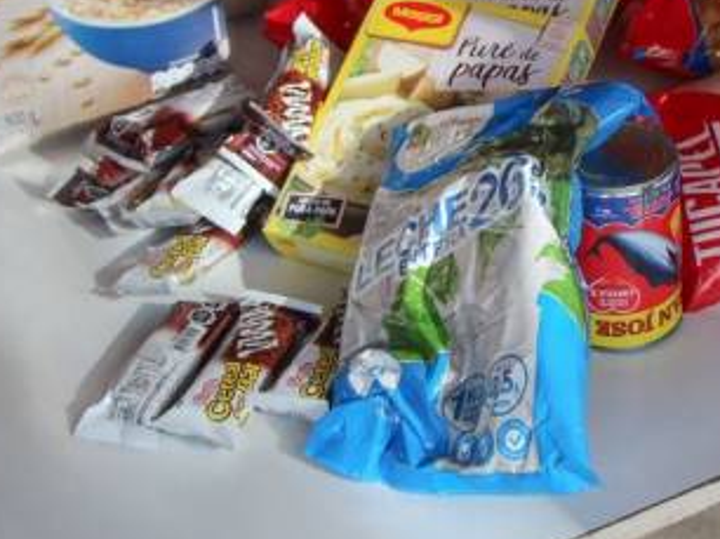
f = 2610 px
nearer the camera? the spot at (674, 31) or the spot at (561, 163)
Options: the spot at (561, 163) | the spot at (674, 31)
the spot at (561, 163)

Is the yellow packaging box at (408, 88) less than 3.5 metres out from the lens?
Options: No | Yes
Yes

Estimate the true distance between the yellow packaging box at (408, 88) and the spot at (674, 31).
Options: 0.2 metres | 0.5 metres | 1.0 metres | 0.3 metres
0.2 metres

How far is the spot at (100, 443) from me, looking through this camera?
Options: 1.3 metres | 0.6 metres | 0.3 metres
1.3 metres

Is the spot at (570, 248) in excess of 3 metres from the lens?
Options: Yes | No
No

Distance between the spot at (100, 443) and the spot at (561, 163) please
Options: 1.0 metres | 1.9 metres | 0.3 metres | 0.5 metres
0.3 metres

